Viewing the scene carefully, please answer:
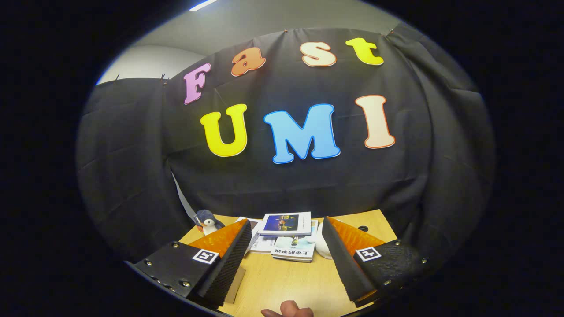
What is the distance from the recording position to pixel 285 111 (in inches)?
28.32

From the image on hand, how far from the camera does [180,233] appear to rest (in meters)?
0.960

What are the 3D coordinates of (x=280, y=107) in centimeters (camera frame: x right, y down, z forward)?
(-3.5, -35.2, 71.9)

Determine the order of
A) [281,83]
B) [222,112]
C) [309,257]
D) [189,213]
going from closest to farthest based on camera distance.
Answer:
[309,257], [281,83], [222,112], [189,213]

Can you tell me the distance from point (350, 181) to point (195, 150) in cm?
104.2

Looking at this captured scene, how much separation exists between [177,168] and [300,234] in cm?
113.1

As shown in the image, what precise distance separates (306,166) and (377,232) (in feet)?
1.843

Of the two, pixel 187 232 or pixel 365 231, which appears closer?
pixel 365 231

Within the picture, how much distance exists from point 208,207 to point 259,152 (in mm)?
717

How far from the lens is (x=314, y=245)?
0.489m

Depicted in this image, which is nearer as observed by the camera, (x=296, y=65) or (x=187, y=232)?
(x=296, y=65)

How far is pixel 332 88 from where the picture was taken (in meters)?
0.631

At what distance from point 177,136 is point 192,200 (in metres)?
0.640

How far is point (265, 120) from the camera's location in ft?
2.477

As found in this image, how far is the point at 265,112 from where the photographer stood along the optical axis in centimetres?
74.2

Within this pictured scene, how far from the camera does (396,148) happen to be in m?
0.622

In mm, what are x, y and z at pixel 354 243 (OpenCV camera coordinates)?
(52, 70, 87)

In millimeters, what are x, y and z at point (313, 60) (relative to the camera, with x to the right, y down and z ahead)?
(150, -664, 594)

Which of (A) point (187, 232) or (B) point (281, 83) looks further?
(A) point (187, 232)

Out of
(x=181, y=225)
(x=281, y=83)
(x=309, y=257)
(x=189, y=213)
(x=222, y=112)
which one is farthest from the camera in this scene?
(x=189, y=213)

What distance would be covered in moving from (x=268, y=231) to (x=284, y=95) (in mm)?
782

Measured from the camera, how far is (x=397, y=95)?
529 millimetres

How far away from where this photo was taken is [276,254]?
47.0cm
